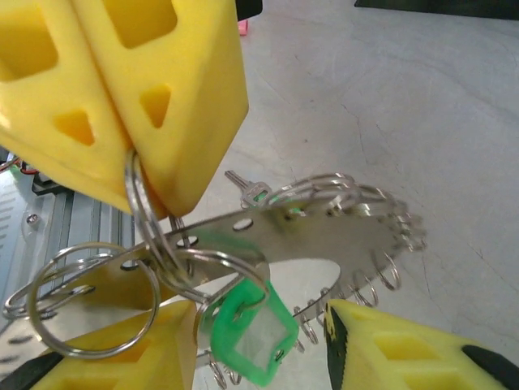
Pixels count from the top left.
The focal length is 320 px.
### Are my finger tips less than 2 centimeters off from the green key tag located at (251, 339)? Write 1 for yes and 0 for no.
1

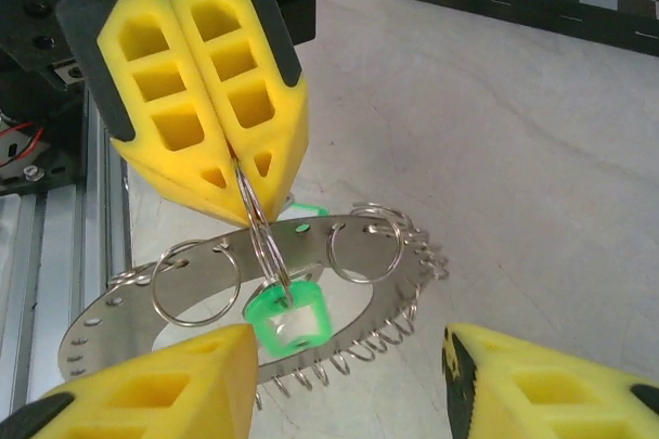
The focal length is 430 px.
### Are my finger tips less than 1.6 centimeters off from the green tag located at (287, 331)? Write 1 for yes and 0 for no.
0

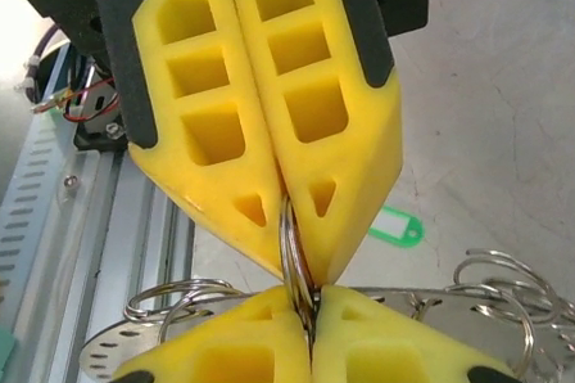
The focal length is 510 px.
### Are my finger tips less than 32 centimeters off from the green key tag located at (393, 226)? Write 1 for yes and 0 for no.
1

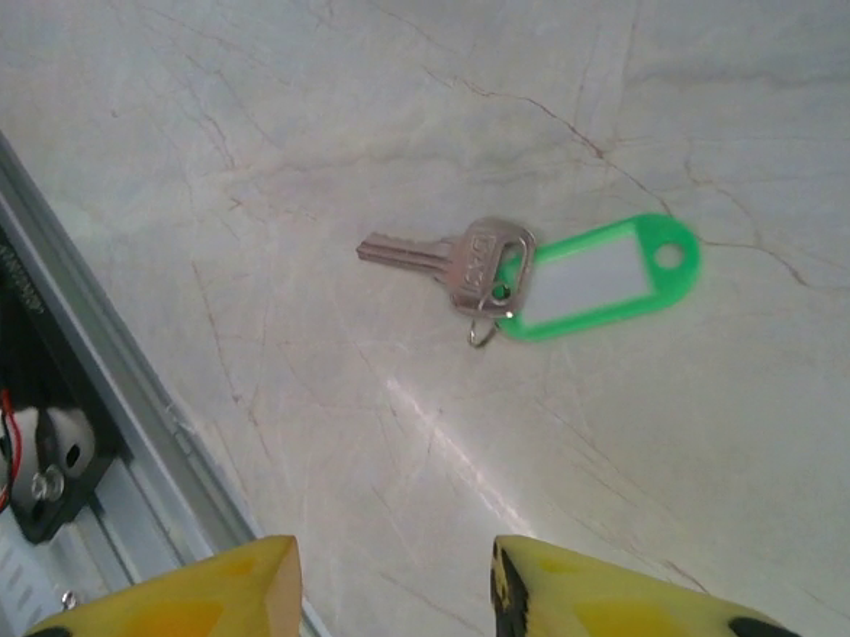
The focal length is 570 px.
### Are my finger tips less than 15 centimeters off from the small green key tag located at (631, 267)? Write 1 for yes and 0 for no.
1

